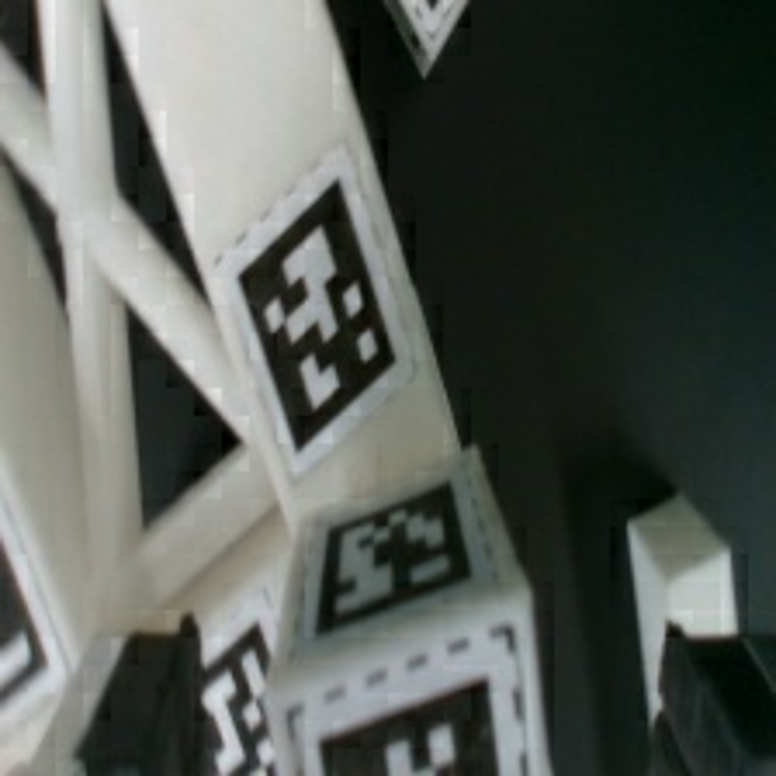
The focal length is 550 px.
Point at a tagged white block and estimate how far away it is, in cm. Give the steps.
Location: (684, 573)
Endpoints: (640, 610), (733, 600)
Span in the image = √((733 - 640)² + (610 - 600)²) = 94 px
Actual span ≈ 3.1 cm
Depth = focal length · actual span / span in the image = 550 · 3.1 / 94 = 18.1 cm
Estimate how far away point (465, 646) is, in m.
0.061
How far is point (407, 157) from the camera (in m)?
0.188
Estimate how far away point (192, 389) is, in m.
0.196
